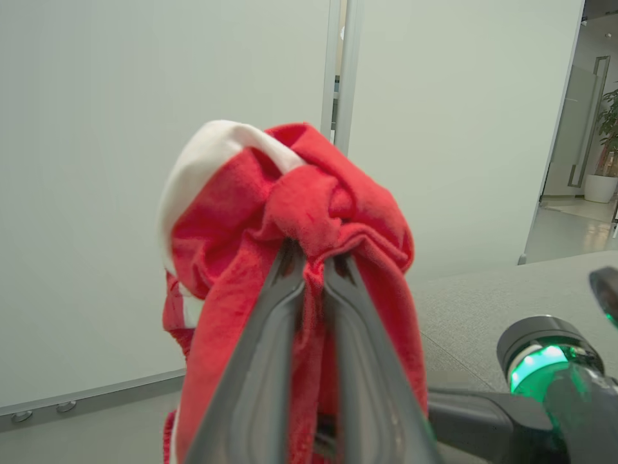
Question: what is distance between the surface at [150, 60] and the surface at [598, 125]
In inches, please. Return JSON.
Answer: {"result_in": 213}

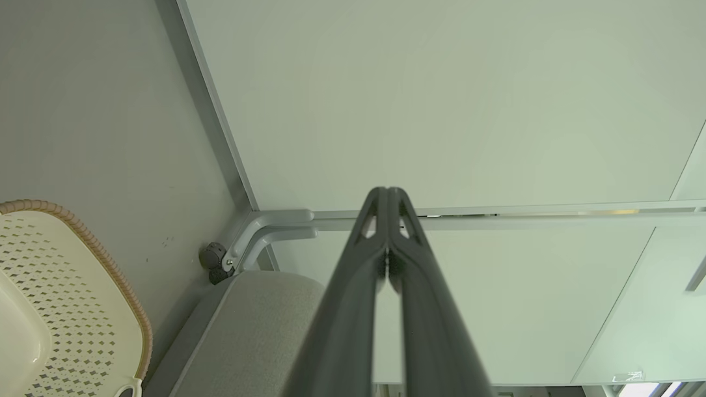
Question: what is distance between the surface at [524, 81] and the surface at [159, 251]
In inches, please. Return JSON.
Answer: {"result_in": 33}

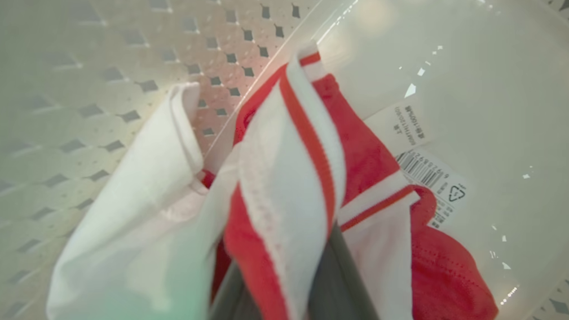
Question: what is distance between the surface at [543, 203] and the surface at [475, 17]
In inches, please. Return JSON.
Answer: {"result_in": 4}

